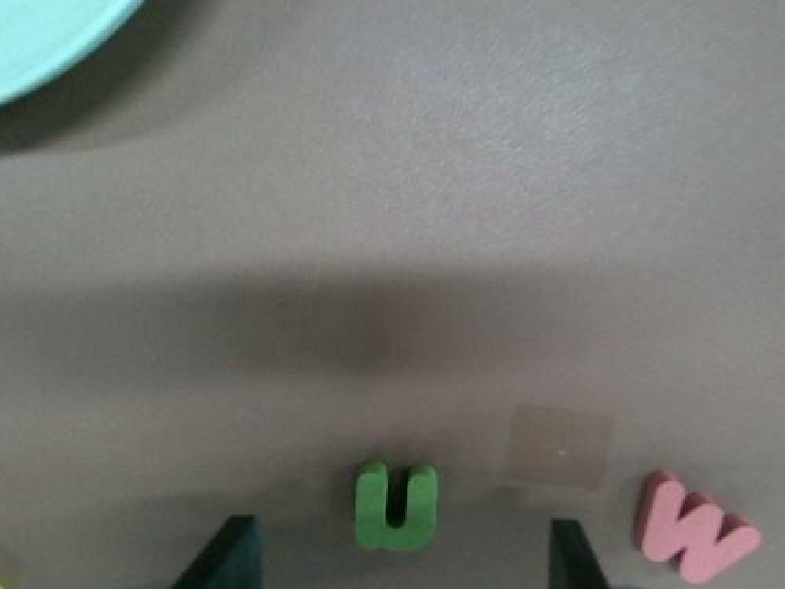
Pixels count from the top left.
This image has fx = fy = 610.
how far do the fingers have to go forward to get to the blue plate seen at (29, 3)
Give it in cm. 1.0cm
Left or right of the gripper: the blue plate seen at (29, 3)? left
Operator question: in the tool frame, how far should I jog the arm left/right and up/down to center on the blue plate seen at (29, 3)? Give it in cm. 9.9cm left; 14.2cm up
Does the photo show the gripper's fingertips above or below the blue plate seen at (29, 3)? below
